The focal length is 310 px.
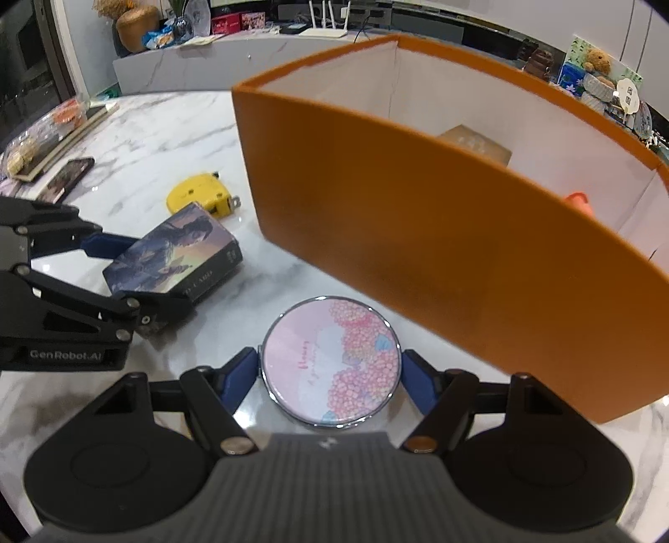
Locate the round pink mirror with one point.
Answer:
(330, 364)

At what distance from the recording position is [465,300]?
0.147 metres

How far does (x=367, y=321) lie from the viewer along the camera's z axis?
0.469 ft

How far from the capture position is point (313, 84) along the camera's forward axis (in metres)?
0.184

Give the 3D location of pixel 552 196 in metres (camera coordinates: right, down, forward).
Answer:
(0.075, -0.028, 0.083)

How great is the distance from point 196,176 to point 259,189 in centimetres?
10.1

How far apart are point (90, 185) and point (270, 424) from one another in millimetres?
353

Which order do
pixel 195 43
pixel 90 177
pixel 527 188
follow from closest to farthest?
1. pixel 527 188
2. pixel 90 177
3. pixel 195 43

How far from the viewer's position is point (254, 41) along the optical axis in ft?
3.624

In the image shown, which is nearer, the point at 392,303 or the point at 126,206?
the point at 392,303

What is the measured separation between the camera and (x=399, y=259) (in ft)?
0.508

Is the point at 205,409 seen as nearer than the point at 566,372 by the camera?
Yes

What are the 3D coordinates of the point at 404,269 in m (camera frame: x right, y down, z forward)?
(0.038, -0.006, 0.158)

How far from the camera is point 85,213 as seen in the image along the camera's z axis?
25.8 cm

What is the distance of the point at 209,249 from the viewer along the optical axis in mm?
179

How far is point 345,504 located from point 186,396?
5.7 centimetres

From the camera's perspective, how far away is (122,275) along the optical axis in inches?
6.66

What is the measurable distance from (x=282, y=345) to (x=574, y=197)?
28.2cm
